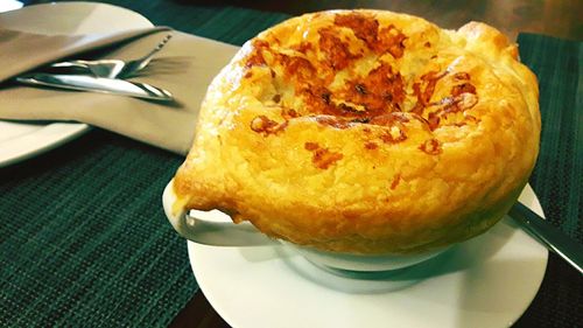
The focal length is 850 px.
Operator: Please, the length of the golden pastry crust?
a. 32 mm
b. 135 mm
c. 15 mm
d. 66 mm
Robot: b
Operator: Looking at this picture, how long is the bowl handle?
a. 47 mm
b. 11 mm
c. 22 mm
Robot: a
Operator: If you measured from the camera, would the fork or the white ceramic bowl be closer?
a. the white ceramic bowl
b. the fork
Robot: a
